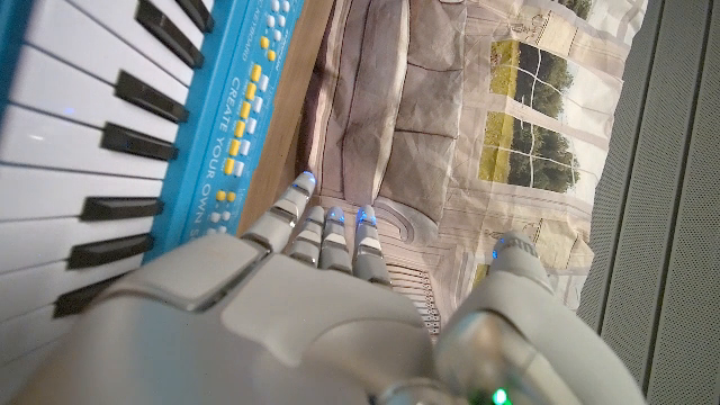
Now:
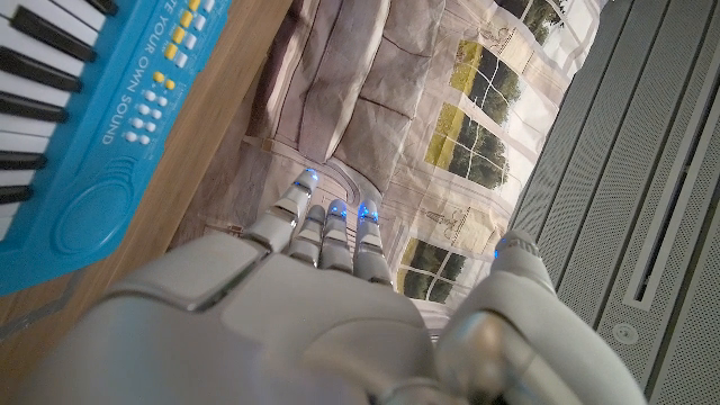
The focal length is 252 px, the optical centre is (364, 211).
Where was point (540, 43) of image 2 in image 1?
[583, 17]
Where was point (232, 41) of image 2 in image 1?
[272, 116]
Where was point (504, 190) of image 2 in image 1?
[579, 189]
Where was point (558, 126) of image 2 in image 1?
hidden
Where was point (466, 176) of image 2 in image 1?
[530, 184]
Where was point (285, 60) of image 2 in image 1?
[318, 113]
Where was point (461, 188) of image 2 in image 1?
[527, 199]
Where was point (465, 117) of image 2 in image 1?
[515, 121]
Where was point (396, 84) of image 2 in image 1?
[432, 107]
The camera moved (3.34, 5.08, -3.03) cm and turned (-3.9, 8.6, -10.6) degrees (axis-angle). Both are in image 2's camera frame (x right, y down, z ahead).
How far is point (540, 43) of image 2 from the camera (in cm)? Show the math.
Match in image 1: (583, 17)
Lens distortion: small, but non-square pixels can throw off triangulation
Depth ~ 78.2 cm
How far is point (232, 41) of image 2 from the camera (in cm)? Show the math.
Match in image 1: (272, 116)
Lens distortion: small, but non-square pixels can throw off triangulation
Depth ~ 38.2 cm
